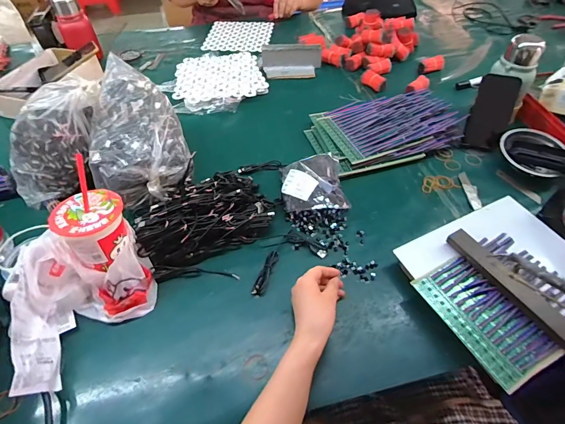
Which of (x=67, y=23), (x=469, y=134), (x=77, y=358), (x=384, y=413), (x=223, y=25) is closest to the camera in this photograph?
(x=77, y=358)

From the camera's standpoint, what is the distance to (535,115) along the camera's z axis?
77.3 cm

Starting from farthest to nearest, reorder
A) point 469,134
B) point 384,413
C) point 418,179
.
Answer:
point 469,134, point 418,179, point 384,413

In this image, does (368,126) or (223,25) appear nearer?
(368,126)

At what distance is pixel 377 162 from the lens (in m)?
0.702

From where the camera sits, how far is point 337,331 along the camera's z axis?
50.4cm

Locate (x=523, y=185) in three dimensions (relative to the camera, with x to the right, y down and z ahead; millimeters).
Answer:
(480, -53, 680)

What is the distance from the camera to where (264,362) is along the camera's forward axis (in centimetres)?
48.4

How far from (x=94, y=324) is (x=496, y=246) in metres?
0.627

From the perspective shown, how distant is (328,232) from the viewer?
61.8cm

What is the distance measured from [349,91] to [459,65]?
682 mm

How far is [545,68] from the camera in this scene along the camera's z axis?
47.00 inches

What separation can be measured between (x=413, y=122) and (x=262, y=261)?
0.454 meters

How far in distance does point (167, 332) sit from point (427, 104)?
2.327ft

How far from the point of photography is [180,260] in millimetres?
574

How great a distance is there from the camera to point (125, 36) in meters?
1.074

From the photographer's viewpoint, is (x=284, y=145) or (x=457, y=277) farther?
(x=284, y=145)

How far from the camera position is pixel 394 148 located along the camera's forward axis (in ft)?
2.305

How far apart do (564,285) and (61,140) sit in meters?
0.732

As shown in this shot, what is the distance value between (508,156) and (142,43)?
107.1 cm

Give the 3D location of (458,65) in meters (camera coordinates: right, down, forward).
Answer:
(0.686, -0.572, 1.301)

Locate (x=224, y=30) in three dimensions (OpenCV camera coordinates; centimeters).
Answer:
(-20.3, -63.2, 115.7)

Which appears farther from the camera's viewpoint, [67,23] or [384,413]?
[67,23]
